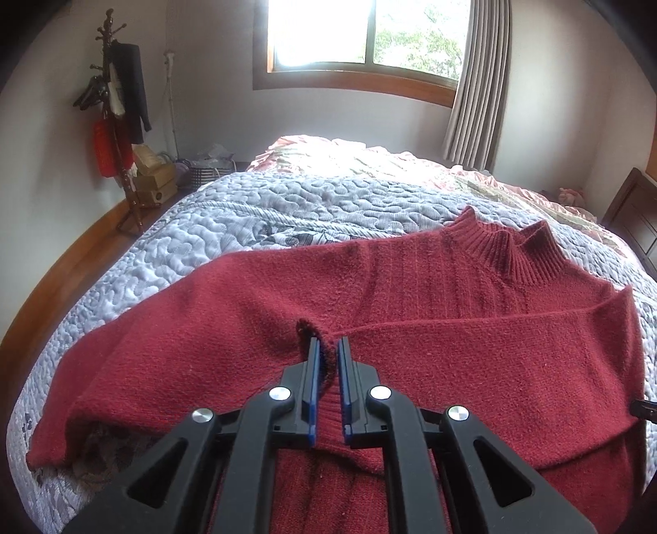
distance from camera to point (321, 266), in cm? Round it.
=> 23 centimeters.
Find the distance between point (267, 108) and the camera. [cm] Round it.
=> 153 centimeters.
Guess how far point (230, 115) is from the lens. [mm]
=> 1608 millimeters.
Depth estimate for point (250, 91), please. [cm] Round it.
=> 145 centimeters.
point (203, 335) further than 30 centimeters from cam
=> Nope.
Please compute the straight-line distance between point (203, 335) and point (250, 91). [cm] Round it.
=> 202 centimeters.
